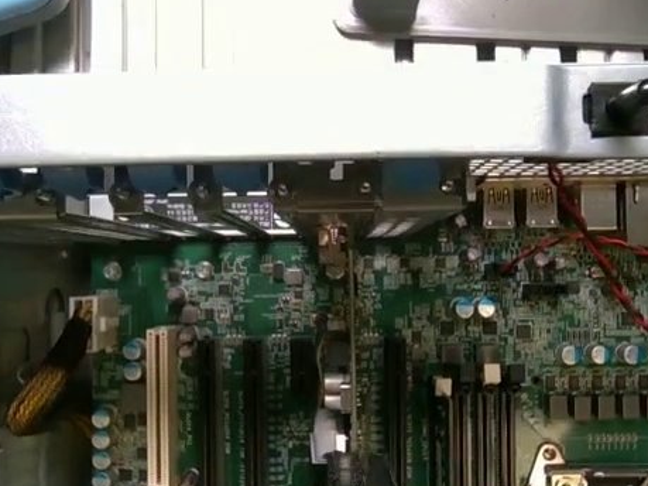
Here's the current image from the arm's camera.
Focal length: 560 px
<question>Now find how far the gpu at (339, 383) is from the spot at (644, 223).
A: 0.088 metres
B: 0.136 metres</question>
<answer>B</answer>
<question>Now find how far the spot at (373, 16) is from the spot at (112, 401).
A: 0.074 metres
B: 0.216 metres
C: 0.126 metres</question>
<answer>B</answer>
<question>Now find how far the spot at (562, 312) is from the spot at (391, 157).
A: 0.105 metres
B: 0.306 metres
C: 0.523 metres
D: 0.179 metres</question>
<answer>D</answer>
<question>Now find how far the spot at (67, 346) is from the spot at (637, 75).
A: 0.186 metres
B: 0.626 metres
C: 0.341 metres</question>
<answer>A</answer>
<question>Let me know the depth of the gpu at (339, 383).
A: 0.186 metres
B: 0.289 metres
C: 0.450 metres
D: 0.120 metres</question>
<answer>A</answer>
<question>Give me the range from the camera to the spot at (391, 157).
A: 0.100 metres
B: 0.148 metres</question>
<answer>A</answer>
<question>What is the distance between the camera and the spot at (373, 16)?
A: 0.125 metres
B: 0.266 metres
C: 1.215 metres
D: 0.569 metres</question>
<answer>B</answer>
